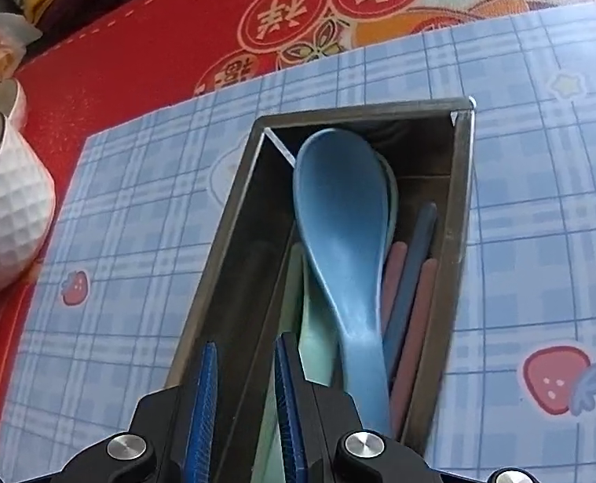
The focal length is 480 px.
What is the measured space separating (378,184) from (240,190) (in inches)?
2.17

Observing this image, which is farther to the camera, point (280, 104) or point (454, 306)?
point (280, 104)

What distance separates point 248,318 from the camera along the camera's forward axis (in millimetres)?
197

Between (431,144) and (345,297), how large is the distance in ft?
0.222

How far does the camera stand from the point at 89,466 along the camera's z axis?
0.069 metres

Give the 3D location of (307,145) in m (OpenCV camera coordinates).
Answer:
(0.004, -0.037, 0.186)

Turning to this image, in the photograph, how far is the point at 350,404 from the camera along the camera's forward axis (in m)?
0.094

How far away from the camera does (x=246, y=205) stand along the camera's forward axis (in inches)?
7.62

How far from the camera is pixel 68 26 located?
582 mm

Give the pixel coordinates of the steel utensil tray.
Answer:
[458,205]

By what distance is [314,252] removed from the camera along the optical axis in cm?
17.5

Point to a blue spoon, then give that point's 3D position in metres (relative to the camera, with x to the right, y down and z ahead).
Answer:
[344,221], at (0.017, -0.007, 0.183)

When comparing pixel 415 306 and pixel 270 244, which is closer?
pixel 415 306

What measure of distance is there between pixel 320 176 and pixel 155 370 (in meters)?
0.123

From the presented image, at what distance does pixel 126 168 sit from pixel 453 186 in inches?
9.20

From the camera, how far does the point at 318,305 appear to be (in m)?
0.174

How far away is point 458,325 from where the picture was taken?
0.171 metres

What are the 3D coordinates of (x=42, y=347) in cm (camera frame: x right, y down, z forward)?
(-16.0, 6.8, 27.1)

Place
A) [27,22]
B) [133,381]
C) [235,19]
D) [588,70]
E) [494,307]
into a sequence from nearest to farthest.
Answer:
1. [494,307]
2. [588,70]
3. [133,381]
4. [235,19]
5. [27,22]
